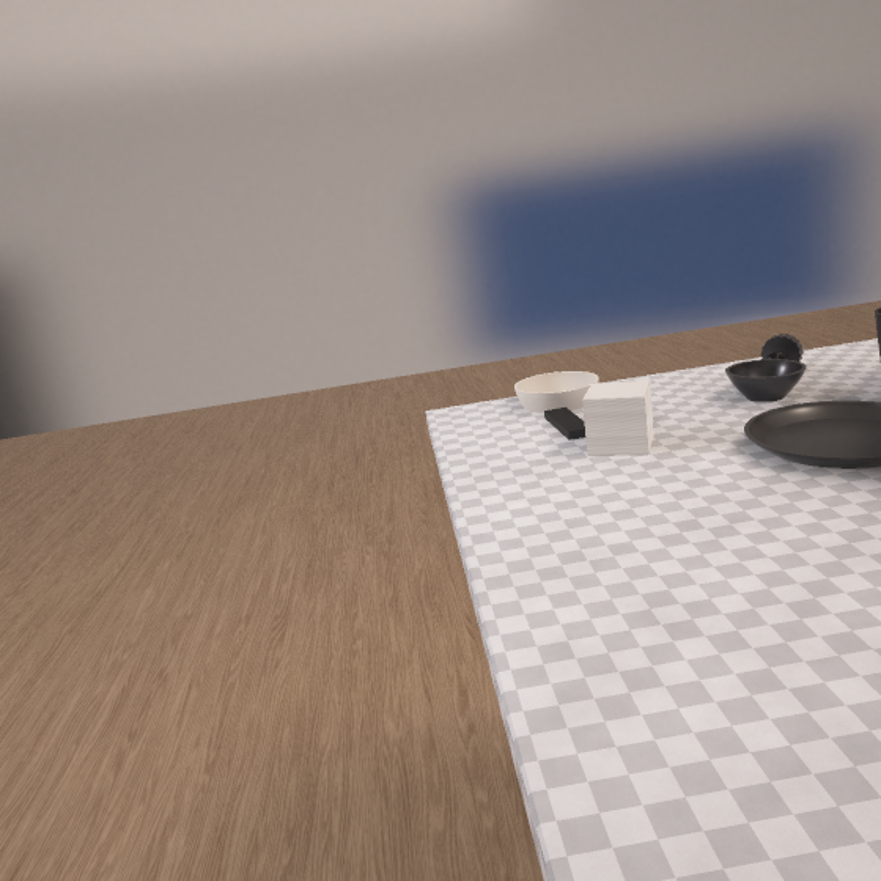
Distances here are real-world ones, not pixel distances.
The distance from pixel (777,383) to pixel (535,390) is 30.7 centimeters.
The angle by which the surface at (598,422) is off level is 90 degrees.
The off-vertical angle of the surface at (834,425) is 89 degrees.
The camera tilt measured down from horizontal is 17 degrees.
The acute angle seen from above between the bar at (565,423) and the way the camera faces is 6 degrees.
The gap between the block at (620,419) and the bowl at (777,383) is 13.0 centimeters.
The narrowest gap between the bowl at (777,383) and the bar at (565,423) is 17.7 centimeters.
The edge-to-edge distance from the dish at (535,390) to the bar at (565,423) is 0.9 centimeters.
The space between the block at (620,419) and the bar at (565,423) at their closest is 0.7 centimeters.
